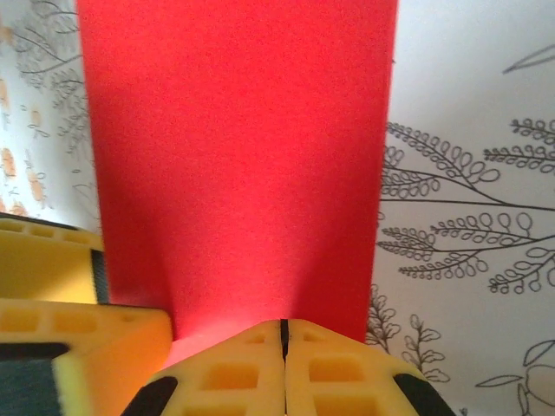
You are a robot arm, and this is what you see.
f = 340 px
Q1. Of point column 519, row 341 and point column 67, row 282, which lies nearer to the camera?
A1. Point column 519, row 341

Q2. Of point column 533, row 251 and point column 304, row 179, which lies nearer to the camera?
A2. Point column 533, row 251

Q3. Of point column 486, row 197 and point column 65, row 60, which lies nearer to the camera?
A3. Point column 486, row 197

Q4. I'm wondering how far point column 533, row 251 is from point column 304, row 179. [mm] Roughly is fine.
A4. Approx. 50 mm

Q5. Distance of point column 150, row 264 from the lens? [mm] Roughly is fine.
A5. Approx. 115 mm

